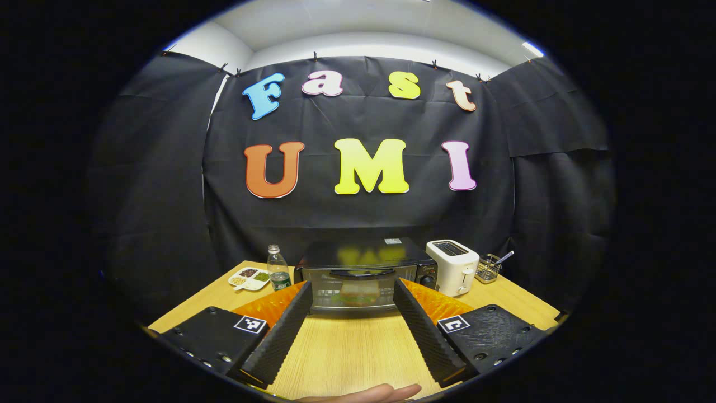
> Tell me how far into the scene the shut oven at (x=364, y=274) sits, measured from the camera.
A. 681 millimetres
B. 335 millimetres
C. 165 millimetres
B. 335 millimetres
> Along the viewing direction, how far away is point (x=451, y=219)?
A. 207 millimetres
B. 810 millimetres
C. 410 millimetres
B. 810 millimetres
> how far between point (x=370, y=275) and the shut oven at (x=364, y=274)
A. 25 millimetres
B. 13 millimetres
B. 13 millimetres
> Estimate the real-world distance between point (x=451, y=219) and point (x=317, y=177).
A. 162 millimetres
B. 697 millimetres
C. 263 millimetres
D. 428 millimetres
B. 697 millimetres
